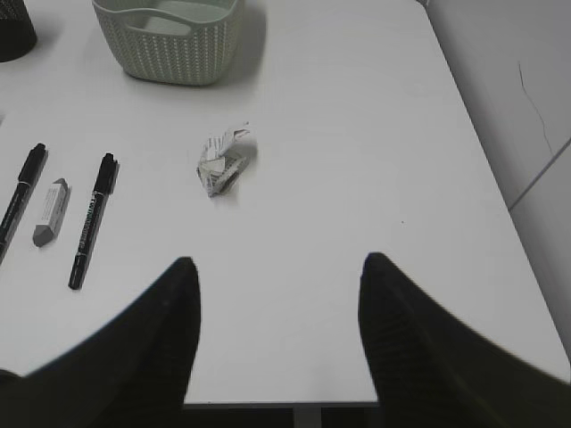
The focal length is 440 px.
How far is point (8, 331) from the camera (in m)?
0.325
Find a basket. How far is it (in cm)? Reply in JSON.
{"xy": [179, 42], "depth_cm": 44.8}
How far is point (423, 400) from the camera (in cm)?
7.7
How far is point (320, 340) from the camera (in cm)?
34.2
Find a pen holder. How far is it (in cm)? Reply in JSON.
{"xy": [19, 37], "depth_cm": 50.2}
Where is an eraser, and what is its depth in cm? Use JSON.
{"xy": [48, 225], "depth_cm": 36.4}
